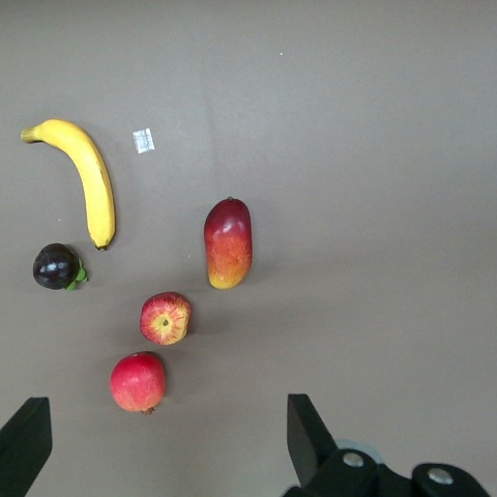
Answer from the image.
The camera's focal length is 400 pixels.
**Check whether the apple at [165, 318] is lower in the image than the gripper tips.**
No.

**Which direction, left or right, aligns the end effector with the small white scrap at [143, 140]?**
Left.

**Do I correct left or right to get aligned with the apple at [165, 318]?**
Left.

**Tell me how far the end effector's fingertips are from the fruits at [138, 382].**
Around 39.9 centimetres.

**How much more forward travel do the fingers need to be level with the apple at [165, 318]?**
Around 35.9 centimetres.

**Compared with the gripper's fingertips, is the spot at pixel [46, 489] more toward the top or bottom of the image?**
Bottom.

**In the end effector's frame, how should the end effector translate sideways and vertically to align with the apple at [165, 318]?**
3.2 centimetres to the left / 5.5 centimetres down.

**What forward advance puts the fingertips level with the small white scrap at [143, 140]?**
Around 39.6 centimetres.

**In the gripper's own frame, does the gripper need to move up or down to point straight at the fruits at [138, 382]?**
Down.

